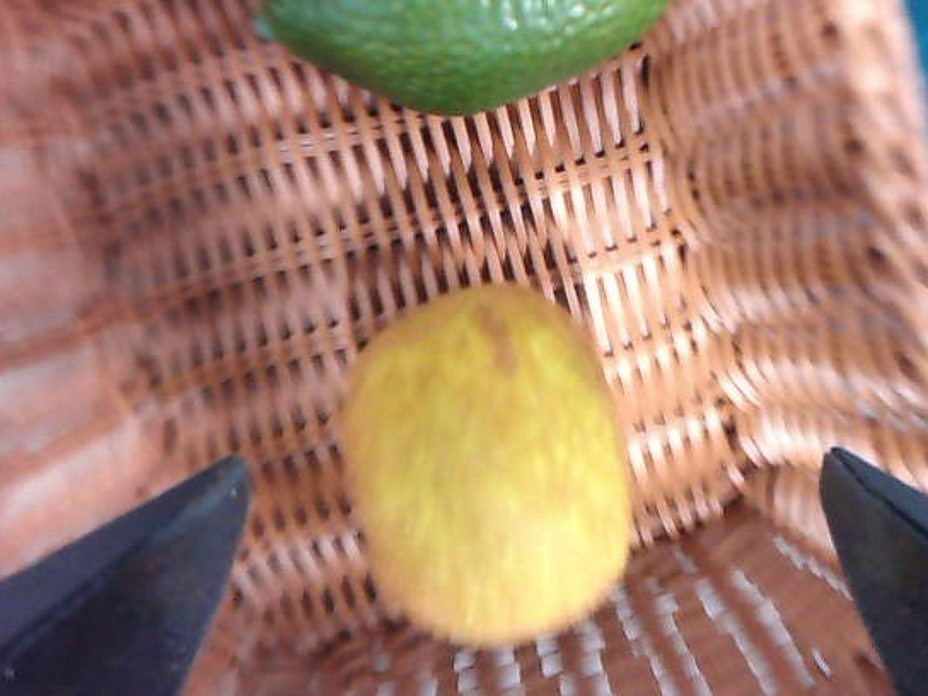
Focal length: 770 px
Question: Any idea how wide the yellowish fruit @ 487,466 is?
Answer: 5.5 cm

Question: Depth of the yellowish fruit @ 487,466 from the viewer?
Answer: 14.3 cm

